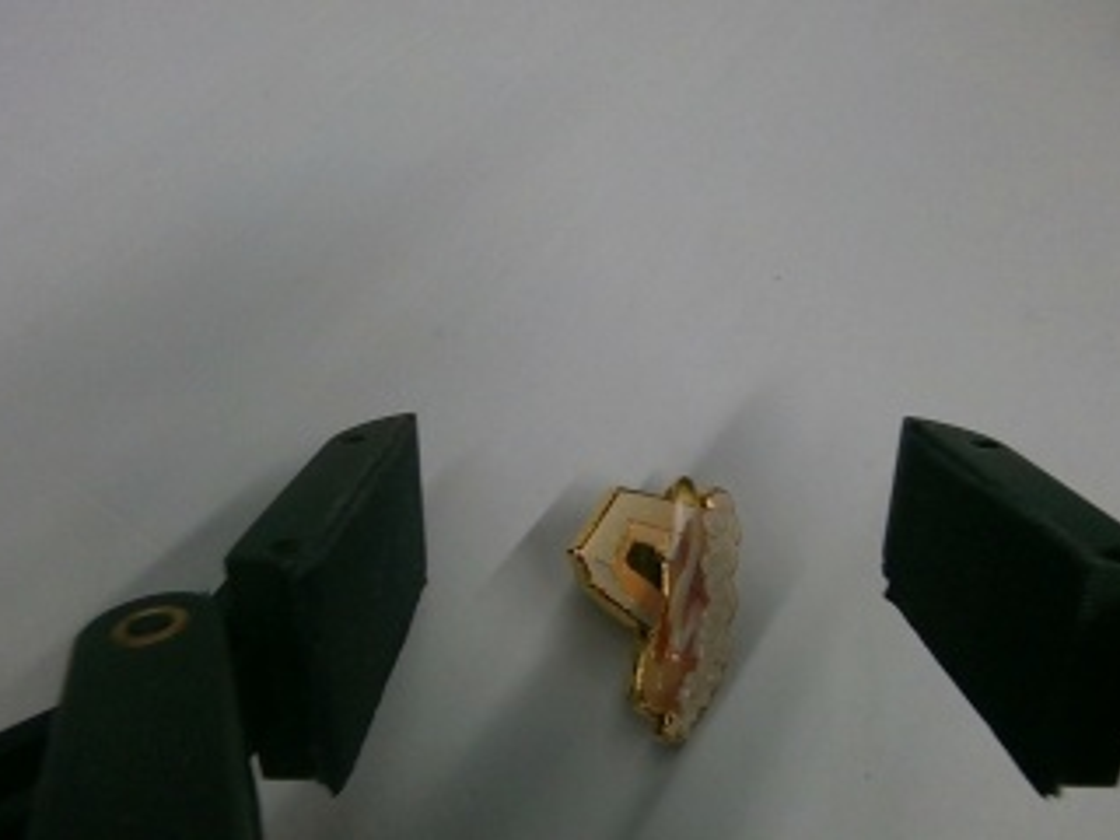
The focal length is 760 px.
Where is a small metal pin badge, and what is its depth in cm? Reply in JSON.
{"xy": [656, 544], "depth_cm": 11.4}
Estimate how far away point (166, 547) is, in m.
0.108
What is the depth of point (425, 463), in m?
0.122
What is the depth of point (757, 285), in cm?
15.2
